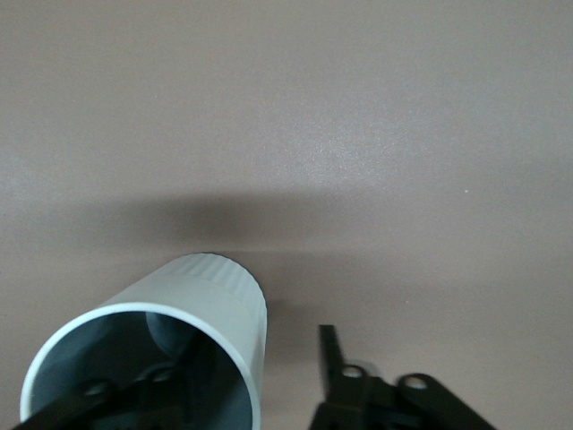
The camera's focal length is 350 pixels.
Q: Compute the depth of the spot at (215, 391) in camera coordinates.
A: 18.3cm
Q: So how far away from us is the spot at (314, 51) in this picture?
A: 19.6cm
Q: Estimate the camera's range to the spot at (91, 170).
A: 20.2cm
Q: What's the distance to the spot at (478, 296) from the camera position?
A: 21.2cm
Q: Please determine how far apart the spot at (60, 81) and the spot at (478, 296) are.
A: 27.9cm
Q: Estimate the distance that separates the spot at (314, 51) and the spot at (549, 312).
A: 21.4cm
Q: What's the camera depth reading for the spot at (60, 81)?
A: 19.7cm
